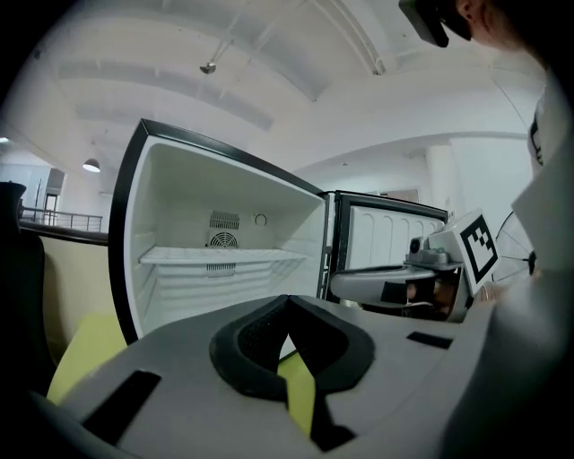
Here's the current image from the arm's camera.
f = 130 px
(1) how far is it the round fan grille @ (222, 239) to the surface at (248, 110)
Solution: 329.2 centimetres
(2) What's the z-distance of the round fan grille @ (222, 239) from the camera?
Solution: 37.5 centimetres
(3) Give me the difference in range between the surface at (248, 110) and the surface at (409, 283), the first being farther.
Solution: 223.3 centimetres
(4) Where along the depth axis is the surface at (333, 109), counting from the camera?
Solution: 171.3 centimetres
